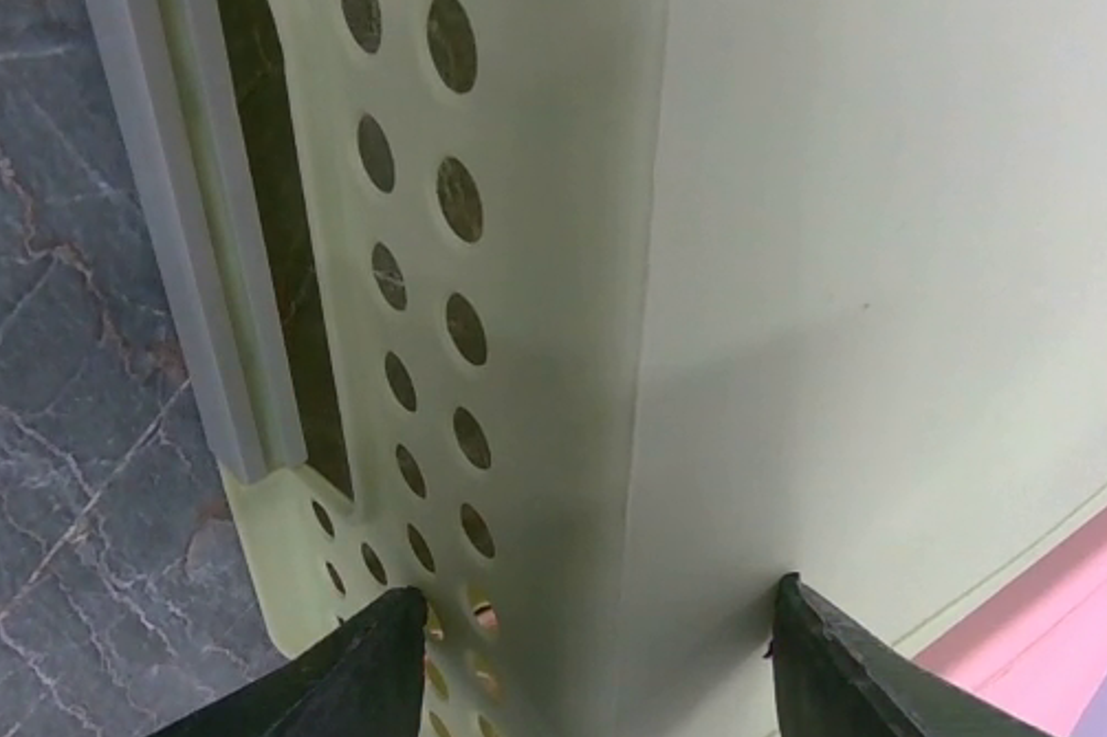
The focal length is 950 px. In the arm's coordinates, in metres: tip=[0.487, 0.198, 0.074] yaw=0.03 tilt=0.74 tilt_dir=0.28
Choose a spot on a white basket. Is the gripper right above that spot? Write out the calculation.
White basket: pixel (795, 201)
Going straight down, the gripper lands at: (597, 602)
Gap right in the picture: about 0.014 m
Gap up in the picture: about 0.069 m
Picture right, in the arm's axes = (cos(yaw), sin(yaw)) = (cos(0.03), sin(0.03)) = (1.000, 0.030)
Picture up, in the arm's axes = (-sin(yaw), cos(yaw)) = (-0.030, 1.000)
Move = gap right * picture right + gap up * picture up = 0.014 * (1.000, 0.030) + 0.069 * (-0.030, 1.000) = (0.012, 0.069) m
New position = tip + move = (0.487, 0.198) + (0.012, 0.069) = (0.499, 0.267) m
Distance to move = sqrt(0.012^2 + 0.069^2) = 0.070 m
Lined up (within 0.02 m)? 0.070 >= 0.02, so no
